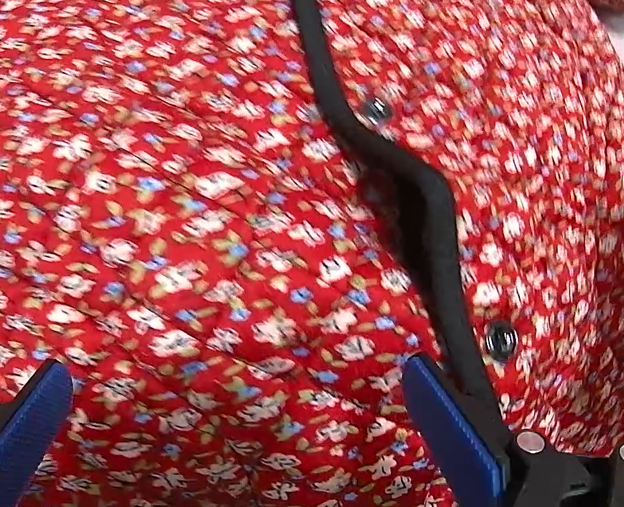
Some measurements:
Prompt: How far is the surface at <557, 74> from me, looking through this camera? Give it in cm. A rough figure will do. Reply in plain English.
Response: Approximately 21 cm.

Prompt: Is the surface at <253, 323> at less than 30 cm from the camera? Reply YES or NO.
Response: YES

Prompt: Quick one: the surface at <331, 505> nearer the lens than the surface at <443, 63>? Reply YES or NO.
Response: YES

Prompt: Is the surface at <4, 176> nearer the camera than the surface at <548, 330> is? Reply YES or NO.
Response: YES

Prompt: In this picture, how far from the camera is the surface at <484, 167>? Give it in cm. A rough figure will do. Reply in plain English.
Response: Approximately 18 cm.

